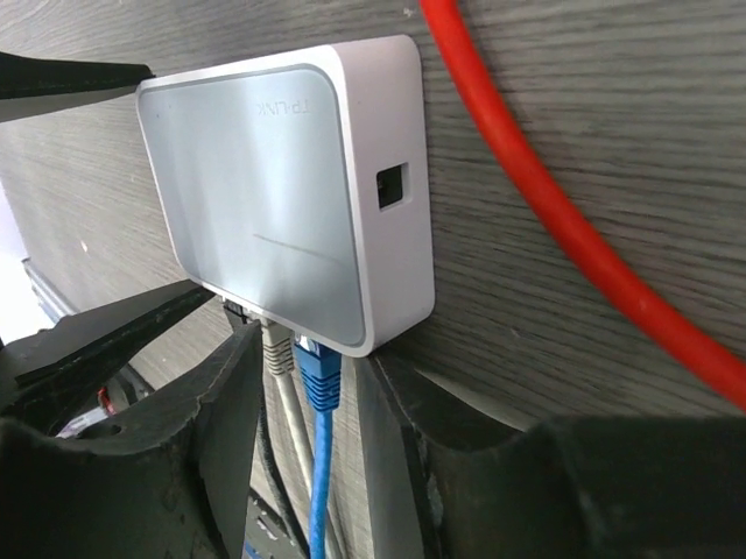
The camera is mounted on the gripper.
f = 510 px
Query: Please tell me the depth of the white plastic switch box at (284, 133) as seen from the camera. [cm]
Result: approximately 10.9cm
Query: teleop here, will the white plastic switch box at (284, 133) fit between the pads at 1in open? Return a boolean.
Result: false
